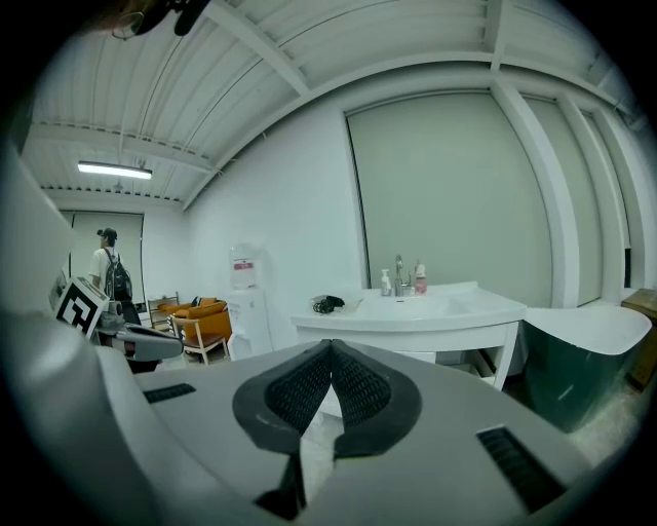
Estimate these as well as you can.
### What's the front-to-back distance from pixel (276, 315) to pixel (242, 164), relative to the camera?
[a] 11 centimetres [b] 35 centimetres [c] 20 centimetres
[b]

### how far behind pixel (437, 209), depth-wise, is pixel (241, 240)?
[a] 40 centimetres [b] 81 centimetres [c] 57 centimetres [d] 116 centimetres
[b]

### Pixel (320, 293) closer than 60 centimetres to the lens?
[a] No [b] Yes
[a]

### How far apart are pixel (320, 293) and pixel (437, 209) in real space, point to point?
[a] 199 centimetres [b] 112 centimetres [c] 63 centimetres [d] 354 centimetres
[b]

### depth of pixel (383, 252)
[a] 228 centimetres [b] 117 centimetres
[b]

### How far is pixel (399, 129) from where the picture was taken?
[a] 32 centimetres [b] 107 centimetres [c] 48 centimetres [d] 71 centimetres
[b]

